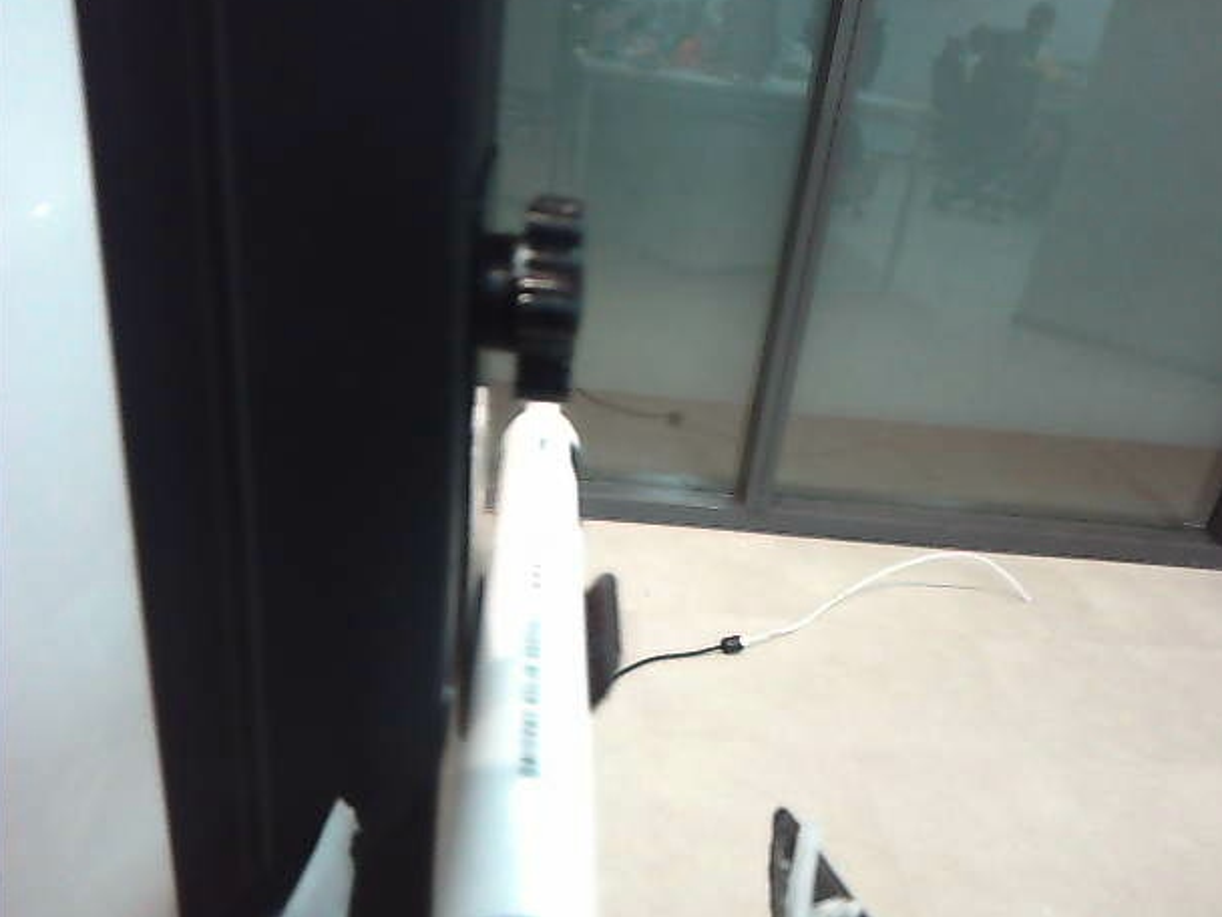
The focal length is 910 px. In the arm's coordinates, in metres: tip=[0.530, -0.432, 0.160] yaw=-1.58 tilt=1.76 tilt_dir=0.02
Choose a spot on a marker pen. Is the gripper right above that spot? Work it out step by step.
Marker pen: pixel (527, 672)
Where the gripper would land: (563, 821)
Offset right in the picture ≈ -0.006 m
Offset up in the picture ≈ 0.015 m
Picture right, in the arm's axes = (cos(yaw), sin(yaw)) = (cos(-1.58), sin(-1.58)) = (-0.009, -1.000)
Picture up, in the arm's axes = (-sin(yaw), cos(yaw)) = (1.000, -0.009)
Move = offset right × picture right + offset up × picture up = -0.006 × (-0.009, -1.000) + 0.015 × (1.000, -0.009) = (0.015, 0.006) m
Goal = tip + move = (0.530, -0.432) + (0.015, 0.006) = (0.545, -0.426) m
Distance to move = √(0.015² + 0.006²) = 0.016 m
Lined up (within 0.02 m)? 0.016 < 0.02, so yes
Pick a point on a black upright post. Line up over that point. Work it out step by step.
Black upright post: pixel (298, 389)
Where the gripper would land: (563, 821)
Offset right in the picture ≈ -0.031 m
Offset up in the picture ≈ 0.008 m
Picture right, in the arm's axes = (cos(yaw), sin(yaw)) = (cos(-1.58), sin(-1.58)) = (-0.009, -1.000)
Picture up, in the arm's axes = (-sin(yaw), cos(yaw)) = (1.000, -0.009)
Move = offset right × picture right + offset up × picture up = -0.031 × (-0.009, -1.000) + 0.008 × (1.000, -0.009) = (0.008, 0.031) m
Goal = tip + move = (0.530, -0.432) + (0.008, 0.031) = (0.538, -0.401) m
Distance to move = √(0.008² + 0.031²) = 0.032 m
Lined up already (within 0.02 m)? 0.032 ≥ 0.02, so no
